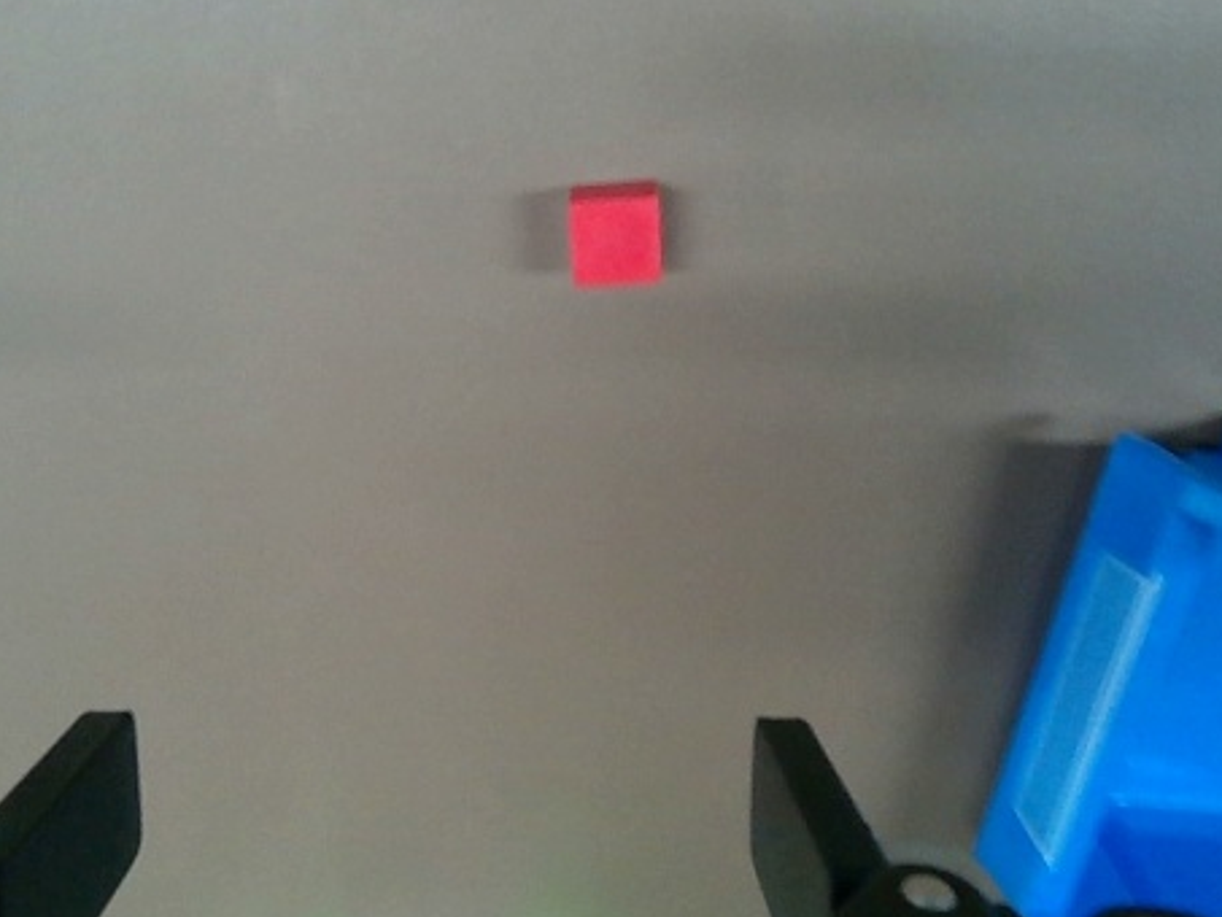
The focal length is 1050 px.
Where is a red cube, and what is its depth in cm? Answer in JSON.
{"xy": [616, 217], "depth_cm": 39.5}
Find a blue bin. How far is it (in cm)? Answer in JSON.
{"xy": [1185, 770], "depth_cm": 51.2}
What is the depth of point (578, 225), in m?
0.40
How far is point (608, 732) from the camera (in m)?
0.52
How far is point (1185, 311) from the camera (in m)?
0.42
